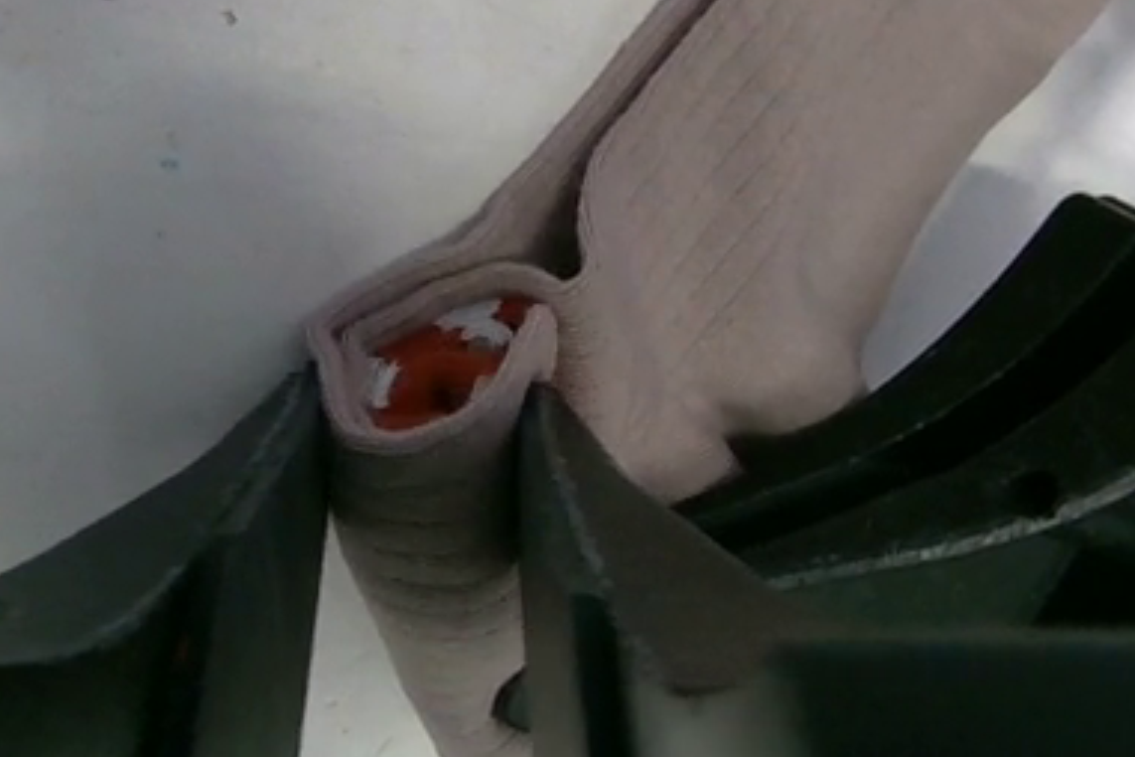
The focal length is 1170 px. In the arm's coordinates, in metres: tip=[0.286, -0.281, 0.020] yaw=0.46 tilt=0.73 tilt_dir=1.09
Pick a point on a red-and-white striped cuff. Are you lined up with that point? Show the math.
Red-and-white striped cuff: pixel (451, 362)
Going straight down, the gripper lands at: (423, 402)
Offset right in the image ≈ 0.004 m
Offset up in the image ≈ 0.004 m
Image right, in the arm's axes = (cos(yaw), sin(yaw)) = (cos(0.46), sin(0.46)) = (0.896, 0.444)
Image up, in the arm's axes = (-sin(yaw), cos(yaw)) = (-0.444, 0.896)
Move = offset right × image right + offset up × image up = 0.004 × (0.896, 0.444) + 0.004 × (-0.444, 0.896) = (0.002, 0.005) m
Goal = tip + move = (0.286, -0.281) + (0.002, 0.005) = (0.288, -0.276) m
Distance to move = √(0.002² + 0.005²) = 0.005 m
Lined up (within 0.02 m)? 0.005 < 0.02, so yes
